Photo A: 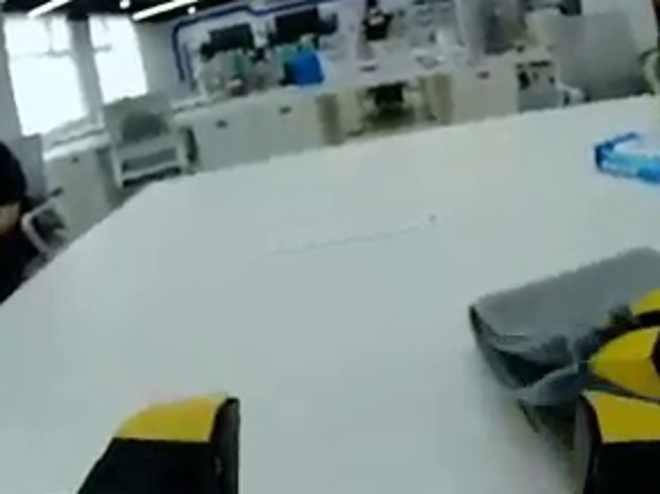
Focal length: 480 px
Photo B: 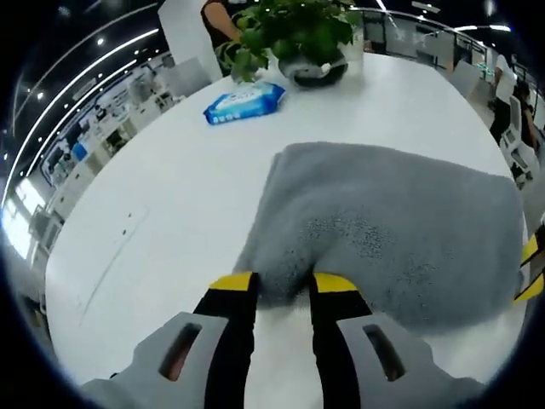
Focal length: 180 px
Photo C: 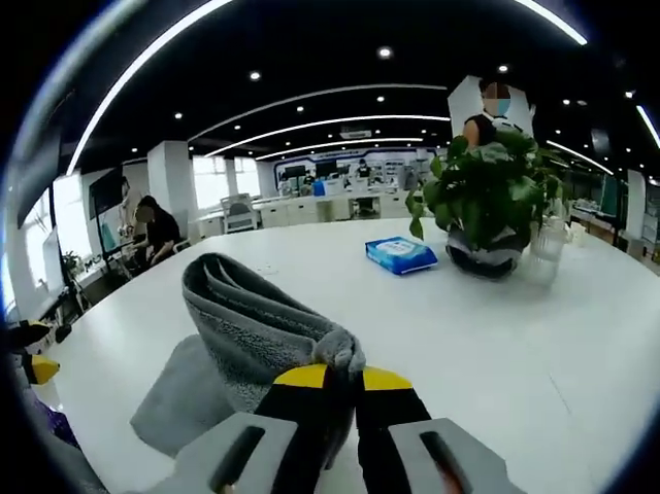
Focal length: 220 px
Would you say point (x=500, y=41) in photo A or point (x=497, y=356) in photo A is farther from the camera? point (x=500, y=41) in photo A
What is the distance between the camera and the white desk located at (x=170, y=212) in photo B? 21.3 centimeters
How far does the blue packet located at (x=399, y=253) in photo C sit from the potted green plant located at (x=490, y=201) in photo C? 22.3 centimeters
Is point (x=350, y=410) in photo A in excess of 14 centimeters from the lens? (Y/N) Y
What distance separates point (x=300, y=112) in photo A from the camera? 265.3 centimeters
